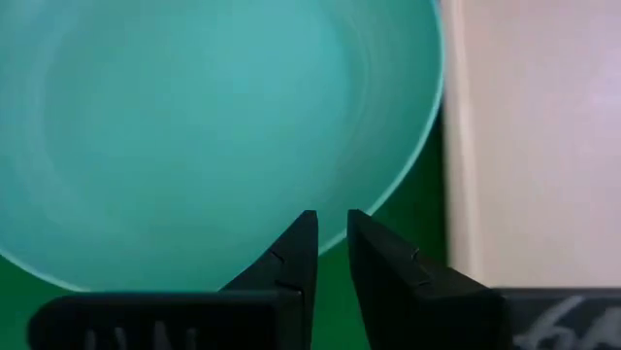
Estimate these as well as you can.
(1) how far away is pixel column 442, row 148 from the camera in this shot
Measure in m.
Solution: Roughly 0.146 m.
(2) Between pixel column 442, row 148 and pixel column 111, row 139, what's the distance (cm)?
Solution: Roughly 16.6 cm.
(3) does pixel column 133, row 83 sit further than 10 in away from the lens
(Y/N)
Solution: N.
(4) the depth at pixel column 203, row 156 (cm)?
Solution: Roughly 15.8 cm.
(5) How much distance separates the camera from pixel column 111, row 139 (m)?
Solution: Roughly 0.163 m.
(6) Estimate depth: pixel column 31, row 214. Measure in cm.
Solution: Roughly 14.4 cm.
